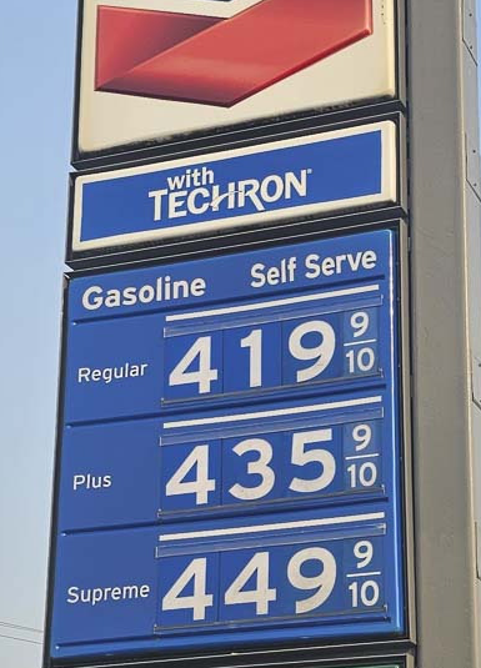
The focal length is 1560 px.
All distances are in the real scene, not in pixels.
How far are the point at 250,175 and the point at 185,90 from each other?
120cm

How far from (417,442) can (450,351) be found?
74 cm

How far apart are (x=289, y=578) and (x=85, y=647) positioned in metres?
1.71

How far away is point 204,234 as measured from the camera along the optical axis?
12956mm

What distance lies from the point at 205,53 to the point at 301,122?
130 cm

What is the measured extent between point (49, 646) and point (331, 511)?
8.12ft

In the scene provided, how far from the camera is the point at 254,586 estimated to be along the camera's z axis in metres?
11.5

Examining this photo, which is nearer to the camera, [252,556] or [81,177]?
[252,556]

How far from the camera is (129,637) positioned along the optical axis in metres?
11.8

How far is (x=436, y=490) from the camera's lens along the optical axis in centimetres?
1130

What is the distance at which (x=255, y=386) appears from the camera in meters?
12.1

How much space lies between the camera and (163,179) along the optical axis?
1335cm

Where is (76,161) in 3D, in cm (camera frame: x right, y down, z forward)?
(-144, -152, 1378)

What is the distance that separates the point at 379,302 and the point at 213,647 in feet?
9.36

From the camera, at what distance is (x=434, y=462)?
448 inches

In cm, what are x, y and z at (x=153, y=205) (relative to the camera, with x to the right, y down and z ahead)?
(-74, -109, 1329)

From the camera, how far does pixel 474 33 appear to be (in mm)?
13228

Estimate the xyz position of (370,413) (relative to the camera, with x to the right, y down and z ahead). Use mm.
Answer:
(964, 593, 11568)

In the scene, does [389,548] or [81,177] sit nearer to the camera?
[389,548]

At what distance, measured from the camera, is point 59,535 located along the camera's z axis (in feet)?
40.5
